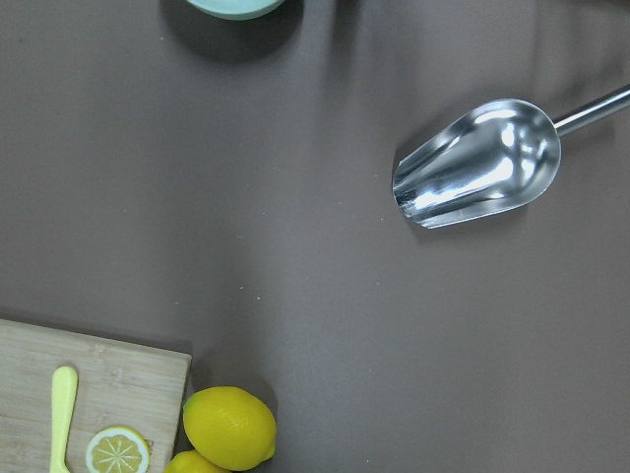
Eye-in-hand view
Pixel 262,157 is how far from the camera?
17.3 inches
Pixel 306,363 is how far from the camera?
17.8 inches
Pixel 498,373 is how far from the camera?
18.1 inches
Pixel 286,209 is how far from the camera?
17.5 inches
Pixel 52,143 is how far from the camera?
17.0 inches
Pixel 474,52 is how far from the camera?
17.4 inches
